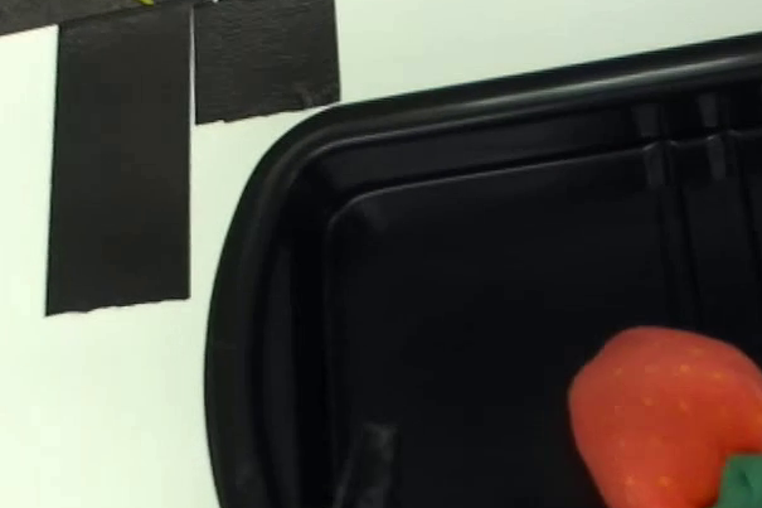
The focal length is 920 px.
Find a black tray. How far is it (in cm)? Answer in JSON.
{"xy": [476, 286], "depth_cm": 26.4}
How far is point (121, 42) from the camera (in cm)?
30.6
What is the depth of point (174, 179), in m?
0.29
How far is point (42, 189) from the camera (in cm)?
29.8
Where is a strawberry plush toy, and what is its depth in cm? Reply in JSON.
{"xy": [673, 417], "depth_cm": 20.2}
